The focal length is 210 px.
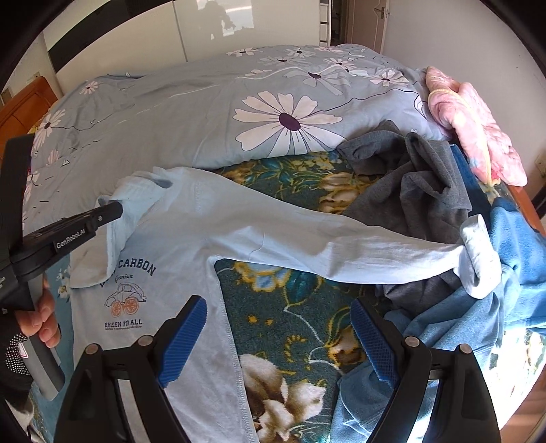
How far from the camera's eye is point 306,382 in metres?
0.187

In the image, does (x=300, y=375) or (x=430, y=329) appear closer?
(x=430, y=329)

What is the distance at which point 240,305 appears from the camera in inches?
9.27

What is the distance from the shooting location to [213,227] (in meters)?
0.284

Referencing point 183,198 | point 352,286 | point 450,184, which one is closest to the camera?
point 450,184

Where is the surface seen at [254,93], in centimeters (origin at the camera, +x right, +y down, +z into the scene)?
(-4.7, -30.8, 36.0)

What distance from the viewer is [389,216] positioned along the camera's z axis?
244 mm

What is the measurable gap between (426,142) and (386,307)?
20.6 cm

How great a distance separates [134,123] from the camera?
0.407 m

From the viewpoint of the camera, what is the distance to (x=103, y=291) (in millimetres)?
251

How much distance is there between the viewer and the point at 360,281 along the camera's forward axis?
0.634 feet

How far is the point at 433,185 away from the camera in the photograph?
17.7 centimetres

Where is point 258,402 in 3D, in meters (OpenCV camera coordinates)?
(-0.019, 0.177, 0.179)

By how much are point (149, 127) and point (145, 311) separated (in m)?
0.407

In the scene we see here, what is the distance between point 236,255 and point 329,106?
323 millimetres

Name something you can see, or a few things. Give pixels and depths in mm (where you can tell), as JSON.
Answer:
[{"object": "blue garment", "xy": [512, 273]}, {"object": "grey garment", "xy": [416, 191], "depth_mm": 207}, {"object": "floral bedsheet", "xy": [293, 307], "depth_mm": 229}]

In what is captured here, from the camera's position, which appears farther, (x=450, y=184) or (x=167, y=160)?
(x=167, y=160)

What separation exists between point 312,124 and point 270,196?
0.471 ft
